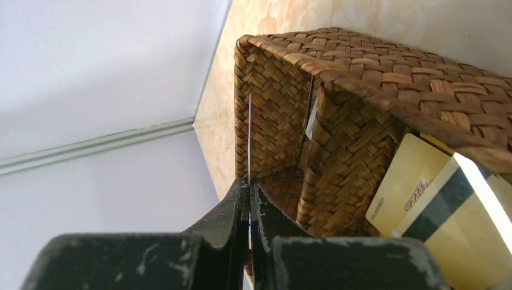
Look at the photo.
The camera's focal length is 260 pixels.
If the left and right halves of the photo were swapped, would the gold card located at (420, 160) end up in the left half?
=> Yes.
Because of the basket located at (390, 89), which side of the frame is the safe lane, left or right?
=> Left.
Does a rightward nudge carry the gold card located at (420, 160) toward the centre or away from the centre of the image?
=> Away from the centre.
